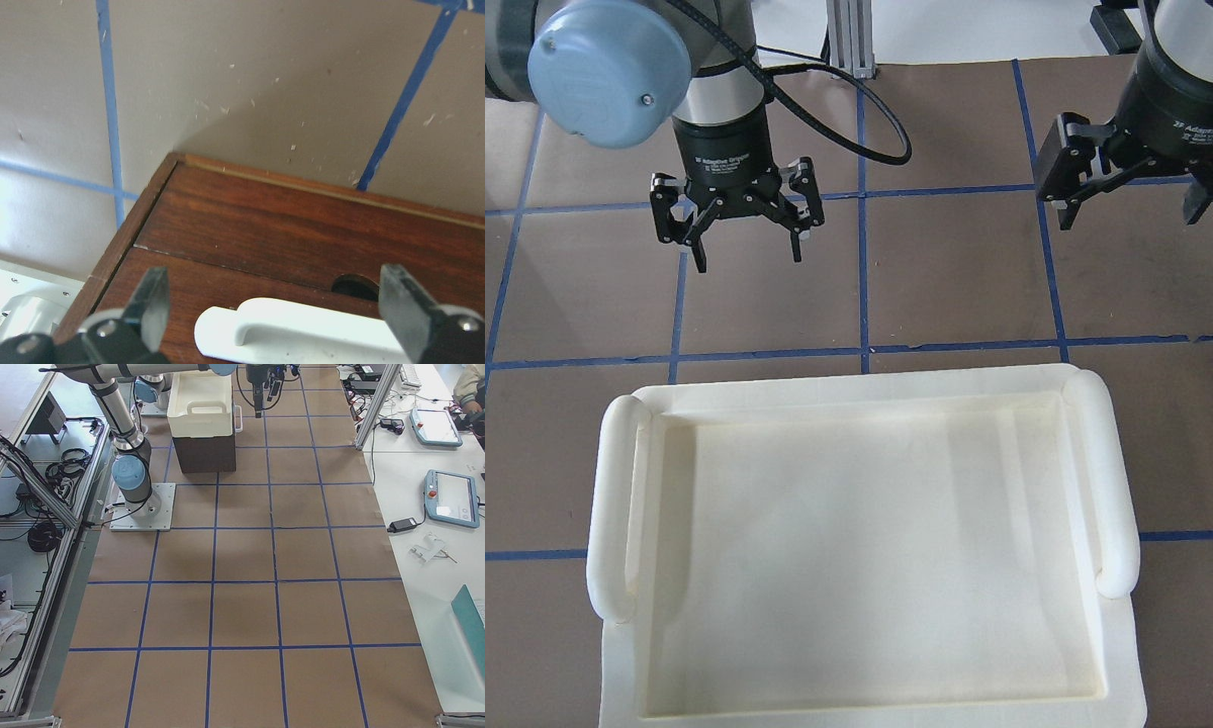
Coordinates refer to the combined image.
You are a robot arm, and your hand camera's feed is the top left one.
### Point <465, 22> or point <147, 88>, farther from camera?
point <147, 88>

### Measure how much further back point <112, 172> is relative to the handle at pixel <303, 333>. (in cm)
18.8

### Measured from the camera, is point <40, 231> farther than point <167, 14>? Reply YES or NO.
YES.

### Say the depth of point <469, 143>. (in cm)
28.0

